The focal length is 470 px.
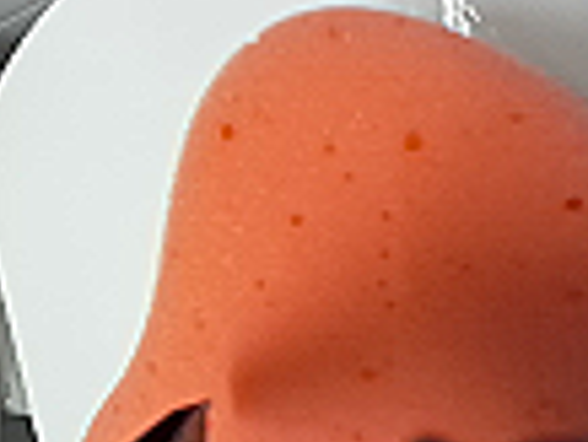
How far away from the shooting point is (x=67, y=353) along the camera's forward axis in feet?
1.133

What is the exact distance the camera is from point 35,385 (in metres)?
0.351

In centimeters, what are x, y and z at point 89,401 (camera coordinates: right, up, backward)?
(-15.2, -13.4, -34.5)

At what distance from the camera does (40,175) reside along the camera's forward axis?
329 mm

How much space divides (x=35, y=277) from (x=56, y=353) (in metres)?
0.059

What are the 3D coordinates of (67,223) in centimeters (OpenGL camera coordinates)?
(-15.9, -0.2, -32.5)

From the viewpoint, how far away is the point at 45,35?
291 millimetres

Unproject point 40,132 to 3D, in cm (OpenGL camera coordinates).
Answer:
(-17.6, 6.2, -31.9)

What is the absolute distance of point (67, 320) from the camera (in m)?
0.342

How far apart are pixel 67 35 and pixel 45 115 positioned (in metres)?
0.060

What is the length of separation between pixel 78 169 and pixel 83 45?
0.260 ft

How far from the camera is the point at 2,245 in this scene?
1.156 feet

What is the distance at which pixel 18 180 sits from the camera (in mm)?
340

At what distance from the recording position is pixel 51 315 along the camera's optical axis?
34.7cm

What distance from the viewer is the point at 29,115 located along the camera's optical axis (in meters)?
0.321
